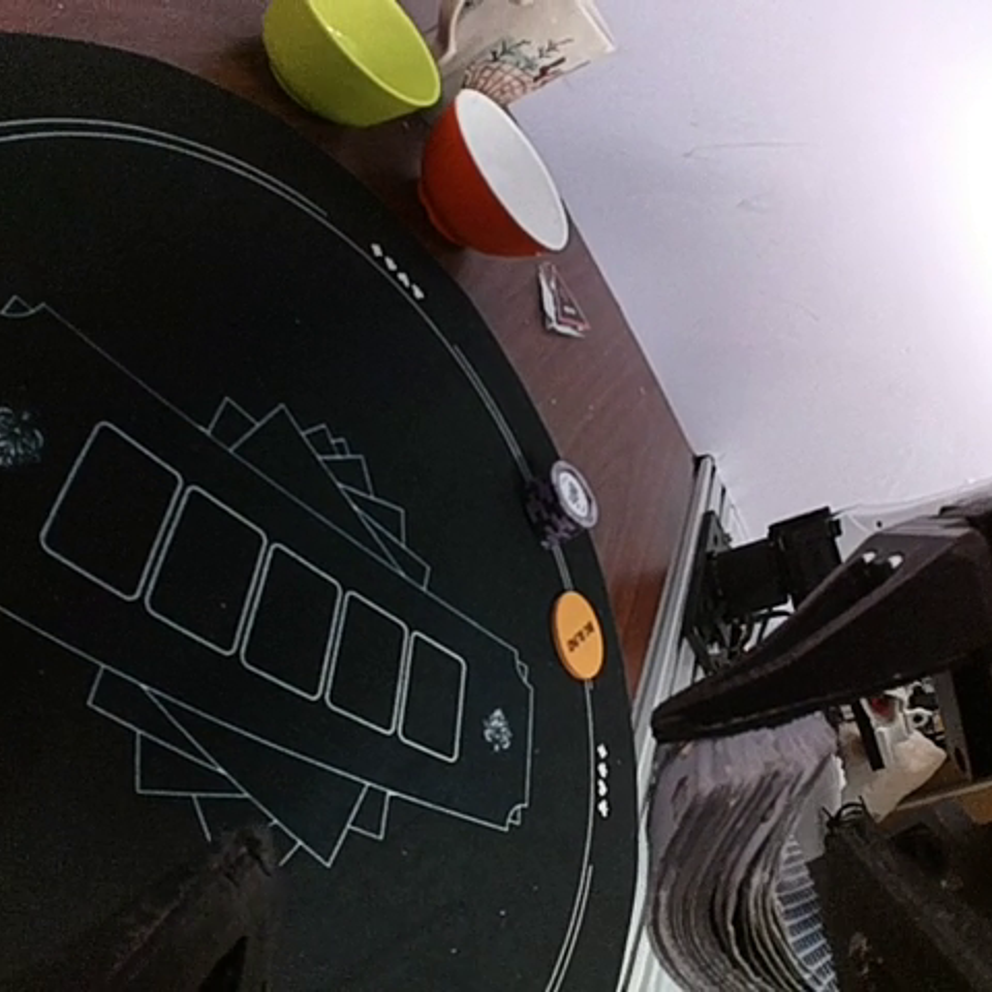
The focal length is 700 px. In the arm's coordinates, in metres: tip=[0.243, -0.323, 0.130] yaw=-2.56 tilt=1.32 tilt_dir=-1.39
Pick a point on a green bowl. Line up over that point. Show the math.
Green bowl: pixel (352, 60)
Spot straight below the gripper: (171, 876)
Offset right in the image ≈ -0.073 m, after correcting for the viewing angle (in raw pixels, the point is right of the landing spot)
Offset up in the image ≈ 0.315 m
Image right, in the arm's axes = (cos(yaw), sin(yaw)) = (cos(-2.56), sin(-2.56)) = (-0.836, -0.549)
Image up, in the arm's axes = (-sin(yaw), cos(yaw)) = (0.549, -0.836)
Move = offset right × image right + offset up × image up = -0.073 × (-0.836, -0.549) + 0.315 × (0.549, -0.836) = (0.234, -0.223) m
Goal = tip + move = (0.243, -0.323) + (0.234, -0.223) = (0.477, -0.546) m
Length of the move = √(0.234² + (-0.223)²) = 0.323 m
Lined up to begin with (within 0.02 m)? 0.323 ≥ 0.02, so no
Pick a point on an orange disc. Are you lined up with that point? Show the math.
Orange disc: pixel (577, 631)
Spot straight below the gripper: (171, 876)
Offset right in the image ≈ 0.197 m
Offset up in the image ≈ 0.167 m
Image right, in the arm's axes = (cos(yaw), sin(yaw)) = (cos(-2.56), sin(-2.56)) = (-0.836, -0.549)
Image up, in the arm's axes = (-sin(yaw), cos(yaw)) = (0.549, -0.836)
Move = offset right × image right + offset up × image up = 0.197 × (-0.836, -0.549) + 0.167 × (0.549, -0.836) = (-0.073, -0.248) m
Goal = tip + move = (0.243, -0.323) + (-0.073, -0.248) = (0.170, -0.571) m
Length of the move = √((-0.073)² + (-0.248)²) = 0.259 m
Lined up (within 0.02 m)? 0.259 ≥ 0.02, so no
